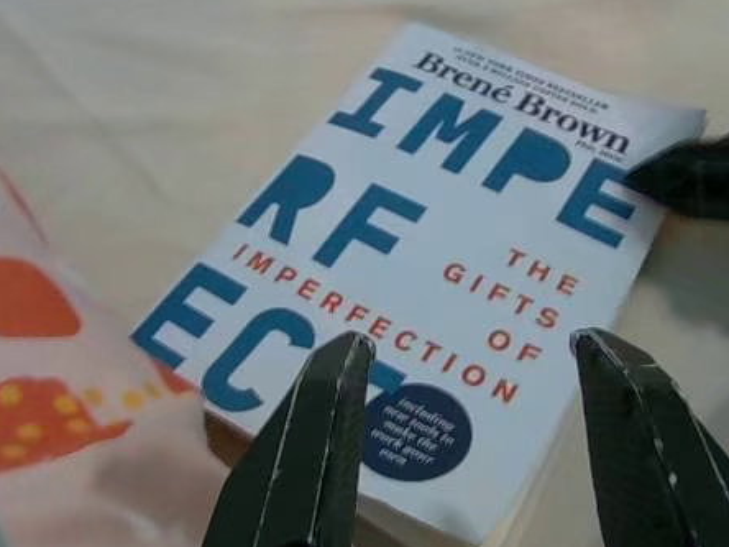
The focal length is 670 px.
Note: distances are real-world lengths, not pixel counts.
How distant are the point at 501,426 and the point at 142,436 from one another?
0.097 m

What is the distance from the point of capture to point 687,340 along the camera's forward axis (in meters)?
0.209

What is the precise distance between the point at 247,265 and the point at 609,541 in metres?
0.180

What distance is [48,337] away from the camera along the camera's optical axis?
15.1cm

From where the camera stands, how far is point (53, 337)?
15.1cm

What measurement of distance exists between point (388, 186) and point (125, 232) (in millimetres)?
105

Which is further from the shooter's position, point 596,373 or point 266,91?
point 266,91

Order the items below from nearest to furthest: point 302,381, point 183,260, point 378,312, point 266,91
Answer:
point 302,381, point 378,312, point 183,260, point 266,91

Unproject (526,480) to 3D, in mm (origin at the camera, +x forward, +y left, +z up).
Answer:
(180, -44, -56)

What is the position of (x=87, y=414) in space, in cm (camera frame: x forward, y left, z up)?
(13.7, 5.4, -2.7)

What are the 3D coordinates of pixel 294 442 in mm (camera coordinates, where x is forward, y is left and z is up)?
(80, 8, -20)

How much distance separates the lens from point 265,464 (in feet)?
0.255

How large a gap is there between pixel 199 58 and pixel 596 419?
29.5cm

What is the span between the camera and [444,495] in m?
0.180

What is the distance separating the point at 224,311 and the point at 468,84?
0.463ft

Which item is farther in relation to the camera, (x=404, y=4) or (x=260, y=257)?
(x=404, y=4)

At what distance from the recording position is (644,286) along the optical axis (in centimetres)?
22.3

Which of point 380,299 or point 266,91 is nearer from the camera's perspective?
point 380,299

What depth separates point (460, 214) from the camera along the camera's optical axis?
24.0 centimetres

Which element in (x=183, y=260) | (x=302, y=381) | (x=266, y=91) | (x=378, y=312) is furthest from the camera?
(x=266, y=91)

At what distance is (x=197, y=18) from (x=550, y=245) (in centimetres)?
23.8

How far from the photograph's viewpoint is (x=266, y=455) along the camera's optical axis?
79mm

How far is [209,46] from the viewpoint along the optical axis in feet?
1.119
